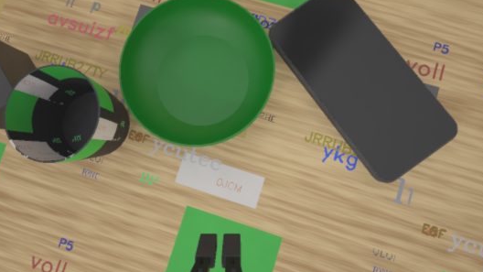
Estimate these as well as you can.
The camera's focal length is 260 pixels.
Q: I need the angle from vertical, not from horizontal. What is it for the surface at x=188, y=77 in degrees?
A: 90
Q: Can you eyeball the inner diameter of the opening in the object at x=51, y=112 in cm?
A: 6.0
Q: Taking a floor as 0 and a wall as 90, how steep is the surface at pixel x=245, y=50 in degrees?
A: 33
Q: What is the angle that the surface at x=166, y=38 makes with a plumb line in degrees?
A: 53
